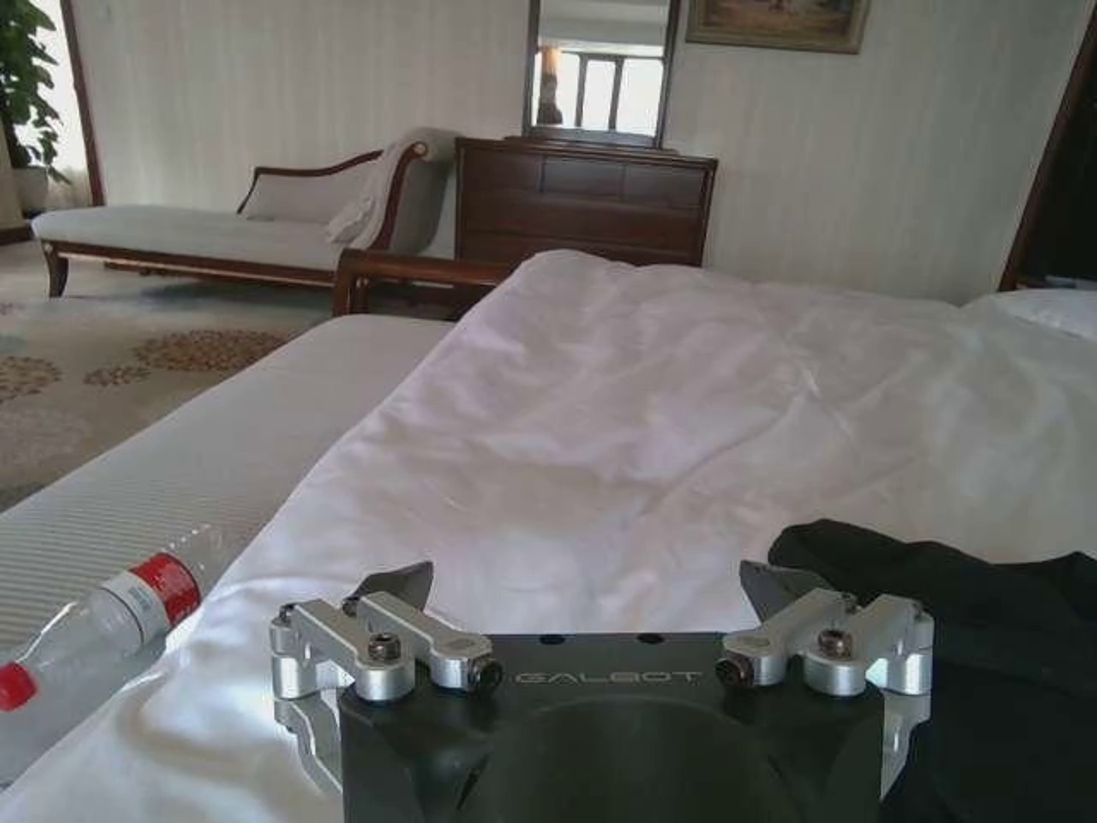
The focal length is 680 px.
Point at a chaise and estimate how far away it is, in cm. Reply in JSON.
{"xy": [374, 201], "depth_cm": 293.4}
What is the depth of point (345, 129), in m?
3.494
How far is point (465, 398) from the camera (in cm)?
67.9
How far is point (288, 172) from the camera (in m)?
3.498
